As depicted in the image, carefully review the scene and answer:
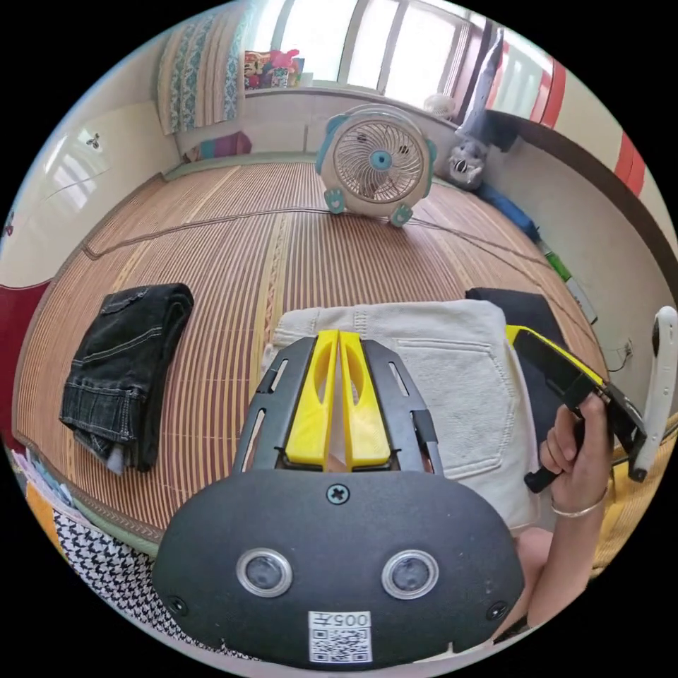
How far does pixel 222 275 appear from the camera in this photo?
375mm

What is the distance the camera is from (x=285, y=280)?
38.7 cm

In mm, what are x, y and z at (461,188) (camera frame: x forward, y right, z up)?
(1153, 1002, 1281)

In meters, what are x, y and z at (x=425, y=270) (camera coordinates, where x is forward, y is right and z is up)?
(0.477, 0.225, 0.194)

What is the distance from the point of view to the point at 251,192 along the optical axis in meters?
0.62

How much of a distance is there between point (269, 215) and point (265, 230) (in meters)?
0.10

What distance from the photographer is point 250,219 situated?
1.637ft

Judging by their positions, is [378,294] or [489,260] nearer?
[378,294]

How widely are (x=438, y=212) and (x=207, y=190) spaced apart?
1.09 meters

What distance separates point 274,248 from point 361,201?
1.027 feet

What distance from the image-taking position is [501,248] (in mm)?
675

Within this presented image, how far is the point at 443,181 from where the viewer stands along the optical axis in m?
1.17

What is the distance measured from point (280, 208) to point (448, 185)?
1.45m

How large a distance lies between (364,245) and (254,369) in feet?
1.35

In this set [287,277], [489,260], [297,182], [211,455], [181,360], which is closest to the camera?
[211,455]

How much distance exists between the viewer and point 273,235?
0.46m

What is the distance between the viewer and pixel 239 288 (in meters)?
0.36

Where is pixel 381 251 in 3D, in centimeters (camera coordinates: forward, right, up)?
(48.7, 11.0, 24.5)

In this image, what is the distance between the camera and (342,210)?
1.735 feet

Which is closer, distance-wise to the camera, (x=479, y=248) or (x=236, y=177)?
(x=479, y=248)

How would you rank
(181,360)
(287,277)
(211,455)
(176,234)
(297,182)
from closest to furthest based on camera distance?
(211,455), (181,360), (287,277), (176,234), (297,182)

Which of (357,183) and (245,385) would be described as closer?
(245,385)

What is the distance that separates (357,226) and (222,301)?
438 mm
